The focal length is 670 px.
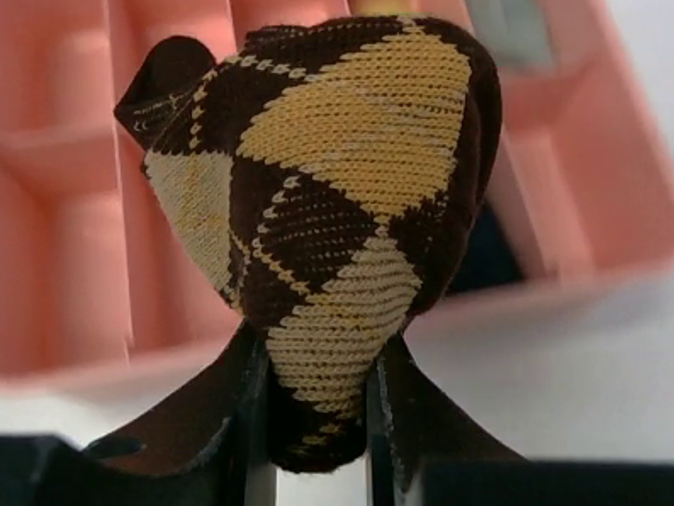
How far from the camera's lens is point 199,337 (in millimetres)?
321

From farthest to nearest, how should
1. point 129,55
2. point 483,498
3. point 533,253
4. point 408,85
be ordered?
point 129,55, point 533,253, point 408,85, point 483,498

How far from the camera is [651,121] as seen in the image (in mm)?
291

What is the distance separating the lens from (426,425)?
84mm

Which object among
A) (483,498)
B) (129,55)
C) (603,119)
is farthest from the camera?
(129,55)

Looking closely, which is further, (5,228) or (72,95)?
(72,95)

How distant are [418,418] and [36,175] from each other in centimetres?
28.5

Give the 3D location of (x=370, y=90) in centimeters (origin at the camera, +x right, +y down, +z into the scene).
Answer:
(0.6, -2.7, 10.8)

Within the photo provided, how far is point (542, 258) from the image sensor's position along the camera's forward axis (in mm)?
285

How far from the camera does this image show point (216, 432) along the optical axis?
8.0 centimetres

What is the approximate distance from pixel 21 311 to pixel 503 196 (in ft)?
0.732

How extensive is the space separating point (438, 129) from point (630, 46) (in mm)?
354

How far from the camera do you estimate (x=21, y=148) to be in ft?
0.994

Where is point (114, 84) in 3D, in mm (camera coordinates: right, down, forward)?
(-110, -83, 330)

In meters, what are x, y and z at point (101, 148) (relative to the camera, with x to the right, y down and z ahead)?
(-0.110, -0.049, 0.314)

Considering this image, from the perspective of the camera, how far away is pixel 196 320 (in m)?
0.325

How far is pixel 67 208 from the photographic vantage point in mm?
339

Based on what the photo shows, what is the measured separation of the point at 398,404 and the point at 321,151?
0.137 ft

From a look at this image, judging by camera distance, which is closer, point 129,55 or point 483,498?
point 483,498

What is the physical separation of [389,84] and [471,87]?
0.015m

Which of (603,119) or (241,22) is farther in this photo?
(241,22)

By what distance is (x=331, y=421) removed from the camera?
0.109 meters

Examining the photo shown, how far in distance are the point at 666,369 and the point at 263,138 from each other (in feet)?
0.975
